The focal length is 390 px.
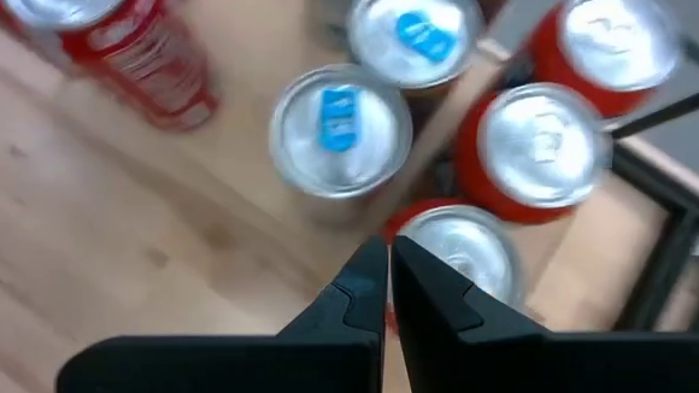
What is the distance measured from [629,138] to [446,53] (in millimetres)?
271

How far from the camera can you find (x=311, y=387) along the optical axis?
3.6cm

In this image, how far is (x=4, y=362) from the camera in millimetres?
296

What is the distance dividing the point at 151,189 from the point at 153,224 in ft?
0.094

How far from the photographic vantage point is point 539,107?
0.161 meters

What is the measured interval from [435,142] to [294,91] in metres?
0.161

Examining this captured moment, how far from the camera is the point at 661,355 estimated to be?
0.034 metres

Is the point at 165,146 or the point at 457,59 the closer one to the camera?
the point at 457,59

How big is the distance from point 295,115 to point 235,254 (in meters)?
0.195

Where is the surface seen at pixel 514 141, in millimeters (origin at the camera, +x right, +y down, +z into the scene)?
(66, -22, 157)

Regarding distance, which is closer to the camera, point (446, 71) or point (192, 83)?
point (446, 71)

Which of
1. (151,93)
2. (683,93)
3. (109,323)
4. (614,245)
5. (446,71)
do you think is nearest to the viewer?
(446,71)

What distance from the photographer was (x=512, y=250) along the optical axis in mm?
155

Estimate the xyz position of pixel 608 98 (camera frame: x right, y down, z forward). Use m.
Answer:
(0.116, -0.044, 0.171)

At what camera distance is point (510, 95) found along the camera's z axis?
158 millimetres

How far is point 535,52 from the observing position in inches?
7.26

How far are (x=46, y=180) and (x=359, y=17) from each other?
302 mm

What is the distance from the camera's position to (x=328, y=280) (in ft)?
1.030

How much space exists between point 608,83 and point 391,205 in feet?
0.491

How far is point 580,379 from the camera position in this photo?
3.5cm

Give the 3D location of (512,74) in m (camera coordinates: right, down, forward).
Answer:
(0.086, -0.064, 0.203)

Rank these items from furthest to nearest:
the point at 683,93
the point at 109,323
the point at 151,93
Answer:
1. the point at 683,93
2. the point at 109,323
3. the point at 151,93

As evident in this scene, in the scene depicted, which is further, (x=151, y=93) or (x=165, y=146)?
(x=165, y=146)
